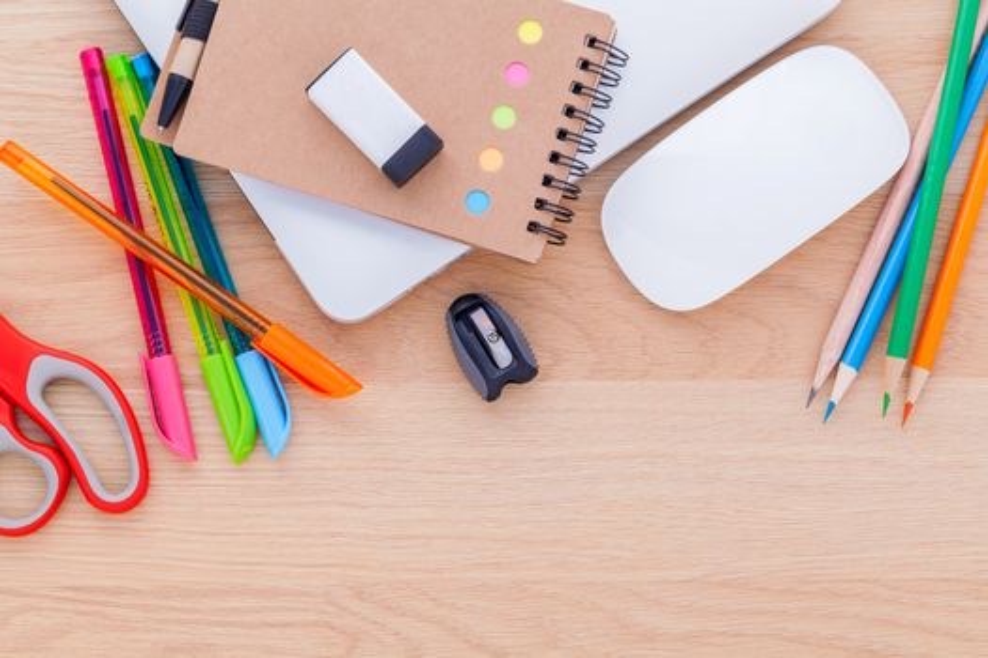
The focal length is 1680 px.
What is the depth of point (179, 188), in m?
0.60
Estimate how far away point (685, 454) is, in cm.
60.9
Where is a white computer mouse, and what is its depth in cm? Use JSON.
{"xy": [753, 179], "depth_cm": 59.0}
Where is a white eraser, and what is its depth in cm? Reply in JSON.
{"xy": [375, 117], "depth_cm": 56.8}
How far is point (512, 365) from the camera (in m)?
0.59
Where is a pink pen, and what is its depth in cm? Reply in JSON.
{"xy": [140, 271], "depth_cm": 60.0}
